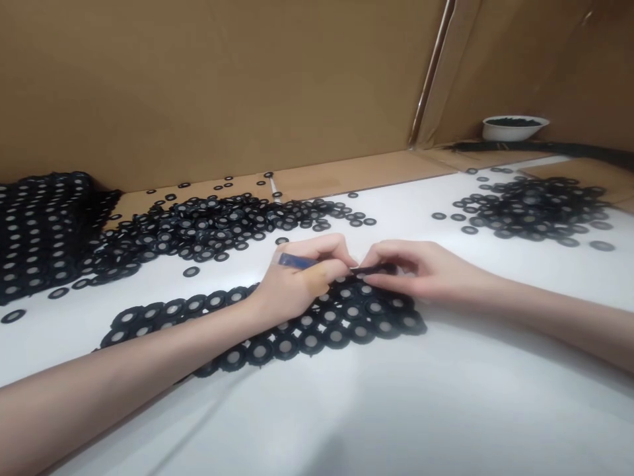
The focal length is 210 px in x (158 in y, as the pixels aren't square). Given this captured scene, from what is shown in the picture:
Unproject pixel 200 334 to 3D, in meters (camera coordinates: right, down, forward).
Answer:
(-0.084, 0.092, 0.151)

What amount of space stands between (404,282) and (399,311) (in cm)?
4.6

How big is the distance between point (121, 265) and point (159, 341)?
0.658 ft

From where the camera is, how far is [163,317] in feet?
0.713

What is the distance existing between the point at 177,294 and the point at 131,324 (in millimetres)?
51

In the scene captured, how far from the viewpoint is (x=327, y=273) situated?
0.162m

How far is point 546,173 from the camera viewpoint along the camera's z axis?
1.207 ft

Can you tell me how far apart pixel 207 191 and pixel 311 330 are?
0.395 metres

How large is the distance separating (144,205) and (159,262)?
0.682ft

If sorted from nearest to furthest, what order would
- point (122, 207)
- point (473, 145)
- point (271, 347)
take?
1. point (271, 347)
2. point (122, 207)
3. point (473, 145)

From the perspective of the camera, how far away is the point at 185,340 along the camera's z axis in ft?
0.486

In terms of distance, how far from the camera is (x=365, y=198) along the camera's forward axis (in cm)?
36.4

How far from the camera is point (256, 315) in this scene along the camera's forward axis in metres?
0.160

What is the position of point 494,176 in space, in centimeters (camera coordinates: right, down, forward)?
(32.4, -14.8, 38.0)

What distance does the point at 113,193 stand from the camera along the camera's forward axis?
1.462 feet

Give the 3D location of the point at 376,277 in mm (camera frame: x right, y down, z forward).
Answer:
(60, 53, 211)

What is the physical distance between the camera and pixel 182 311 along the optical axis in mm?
221

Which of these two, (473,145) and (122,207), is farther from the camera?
(473,145)

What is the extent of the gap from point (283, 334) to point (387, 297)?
11.0cm

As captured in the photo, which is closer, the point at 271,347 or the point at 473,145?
the point at 271,347

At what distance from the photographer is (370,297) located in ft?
0.697

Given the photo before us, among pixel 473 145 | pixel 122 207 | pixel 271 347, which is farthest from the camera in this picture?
pixel 473 145
